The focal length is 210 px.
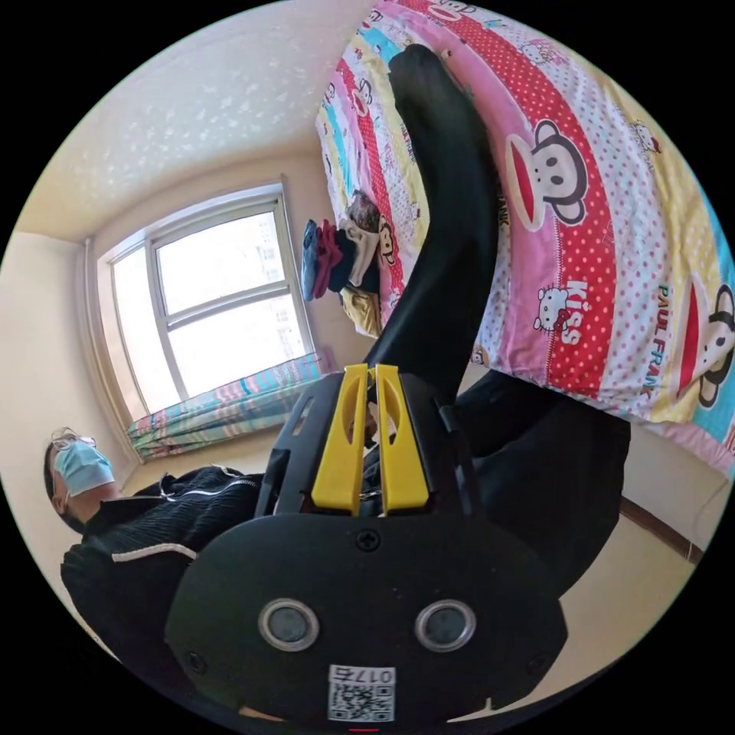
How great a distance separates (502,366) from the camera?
364 mm

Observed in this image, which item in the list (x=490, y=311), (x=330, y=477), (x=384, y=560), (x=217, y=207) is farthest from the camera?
(x=217, y=207)

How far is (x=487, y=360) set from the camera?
39.2 centimetres

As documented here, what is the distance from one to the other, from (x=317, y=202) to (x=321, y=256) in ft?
3.599

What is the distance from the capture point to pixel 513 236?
0.275 metres

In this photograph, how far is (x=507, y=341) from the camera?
0.337 meters

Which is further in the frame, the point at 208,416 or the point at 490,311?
the point at 208,416

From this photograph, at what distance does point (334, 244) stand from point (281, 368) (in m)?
1.061

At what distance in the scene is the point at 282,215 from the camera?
1.335m

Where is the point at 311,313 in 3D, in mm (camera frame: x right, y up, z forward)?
(-401, 442, 1496)

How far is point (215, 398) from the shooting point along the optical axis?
1.392 metres

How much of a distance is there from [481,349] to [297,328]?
155.6cm

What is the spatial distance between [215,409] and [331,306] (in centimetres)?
117.3

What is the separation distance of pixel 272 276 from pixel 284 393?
944 mm

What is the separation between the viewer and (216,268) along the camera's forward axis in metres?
1.358

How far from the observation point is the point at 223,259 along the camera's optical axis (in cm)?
135.9

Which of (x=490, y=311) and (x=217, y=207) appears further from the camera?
(x=217, y=207)

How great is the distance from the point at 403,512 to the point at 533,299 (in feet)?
1.248

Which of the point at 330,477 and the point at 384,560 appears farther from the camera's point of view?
the point at 330,477

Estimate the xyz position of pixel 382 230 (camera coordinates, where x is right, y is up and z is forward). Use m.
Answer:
(0.055, 0.513, 0.662)

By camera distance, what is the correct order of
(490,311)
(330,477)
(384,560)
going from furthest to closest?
1. (490,311)
2. (330,477)
3. (384,560)

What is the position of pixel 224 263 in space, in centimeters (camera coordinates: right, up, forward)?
(-115.1, 89.3, 137.3)

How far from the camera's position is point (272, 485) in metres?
0.062
